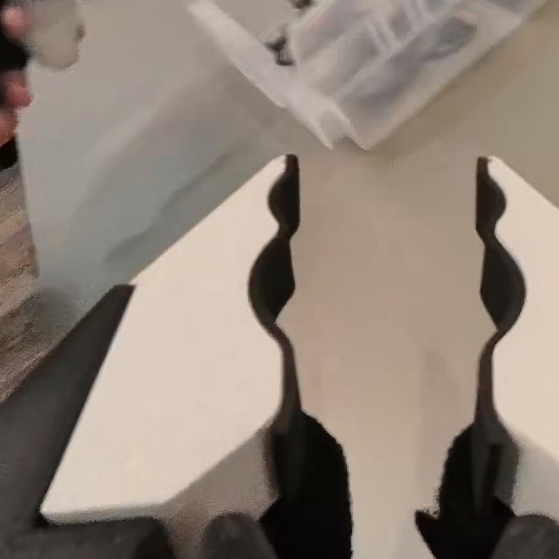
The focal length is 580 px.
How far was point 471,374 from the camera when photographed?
24.6 centimetres

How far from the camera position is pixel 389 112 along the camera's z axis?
1.078ft

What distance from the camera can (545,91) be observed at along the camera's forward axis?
0.294m

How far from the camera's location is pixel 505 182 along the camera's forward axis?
0.368 feet

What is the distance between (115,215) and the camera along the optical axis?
439 millimetres

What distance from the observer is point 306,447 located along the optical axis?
262 mm

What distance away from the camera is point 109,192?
458mm
